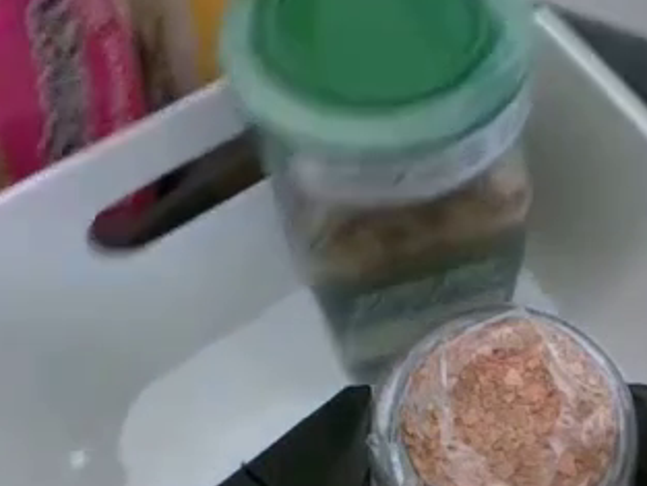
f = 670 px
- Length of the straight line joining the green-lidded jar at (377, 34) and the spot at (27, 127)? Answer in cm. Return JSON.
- {"result_cm": 6.6}
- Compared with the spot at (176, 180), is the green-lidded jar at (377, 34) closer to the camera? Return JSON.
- {"result": true}
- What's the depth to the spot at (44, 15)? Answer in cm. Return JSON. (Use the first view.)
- {"result_cm": 11.3}
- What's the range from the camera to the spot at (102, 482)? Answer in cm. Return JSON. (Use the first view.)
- {"result_cm": 17.1}
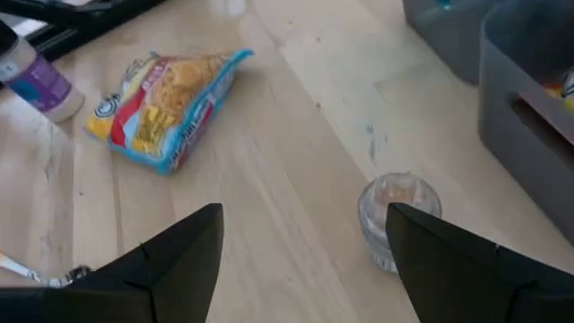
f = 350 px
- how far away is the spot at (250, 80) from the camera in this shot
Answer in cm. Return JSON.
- {"result_cm": 33.1}
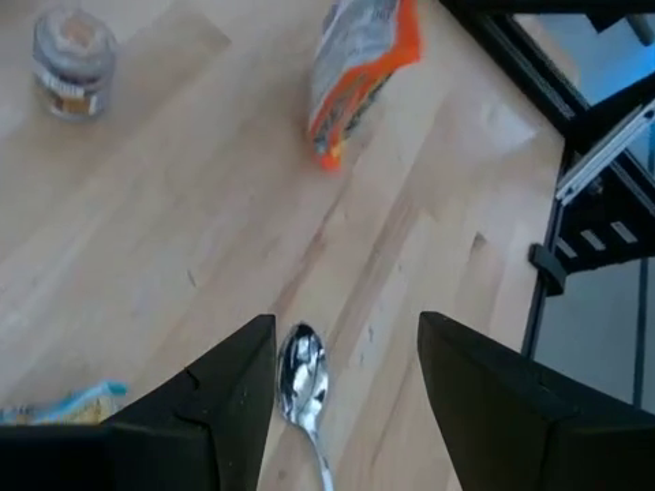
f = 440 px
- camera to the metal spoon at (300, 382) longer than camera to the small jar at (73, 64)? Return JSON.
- {"result": true}
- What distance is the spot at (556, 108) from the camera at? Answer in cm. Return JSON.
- {"result_cm": 58.1}
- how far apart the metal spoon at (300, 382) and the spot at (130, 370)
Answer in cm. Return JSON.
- {"result_cm": 9.9}
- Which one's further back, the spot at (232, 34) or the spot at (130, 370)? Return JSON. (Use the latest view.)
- {"result": "spot at (232, 34)"}
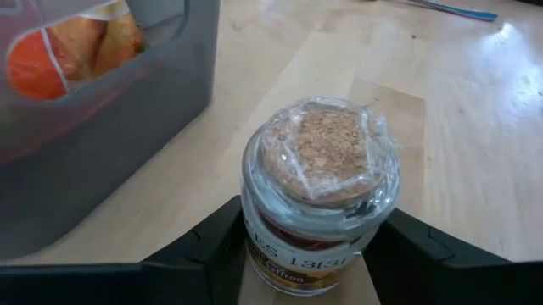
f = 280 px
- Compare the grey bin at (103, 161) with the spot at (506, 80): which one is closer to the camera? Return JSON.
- {"result": "grey bin at (103, 161)"}
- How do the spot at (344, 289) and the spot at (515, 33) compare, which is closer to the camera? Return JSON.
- {"result": "spot at (344, 289)"}
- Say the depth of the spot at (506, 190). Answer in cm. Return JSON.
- {"result_cm": 13.2}
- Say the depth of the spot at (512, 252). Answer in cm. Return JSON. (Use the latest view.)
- {"result_cm": 11.0}
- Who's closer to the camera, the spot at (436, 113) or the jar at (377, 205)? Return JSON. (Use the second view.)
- {"result": "jar at (377, 205)"}
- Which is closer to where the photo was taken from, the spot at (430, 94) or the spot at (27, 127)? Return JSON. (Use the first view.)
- {"result": "spot at (430, 94)"}
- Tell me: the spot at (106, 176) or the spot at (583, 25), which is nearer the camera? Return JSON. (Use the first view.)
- {"result": "spot at (106, 176)"}
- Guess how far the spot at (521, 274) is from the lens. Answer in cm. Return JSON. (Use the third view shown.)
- {"result_cm": 45.9}
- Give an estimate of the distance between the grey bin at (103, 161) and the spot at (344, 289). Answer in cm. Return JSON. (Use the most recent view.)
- {"result_cm": 10.0}
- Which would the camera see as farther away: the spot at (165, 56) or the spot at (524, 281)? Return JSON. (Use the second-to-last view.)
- {"result": "spot at (524, 281)"}
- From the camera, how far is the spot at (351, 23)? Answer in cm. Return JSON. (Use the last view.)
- {"result_cm": 22.9}
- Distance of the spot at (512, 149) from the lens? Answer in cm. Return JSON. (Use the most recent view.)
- {"result_cm": 15.1}
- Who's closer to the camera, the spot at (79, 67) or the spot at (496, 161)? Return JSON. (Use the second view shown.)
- {"result": "spot at (496, 161)"}
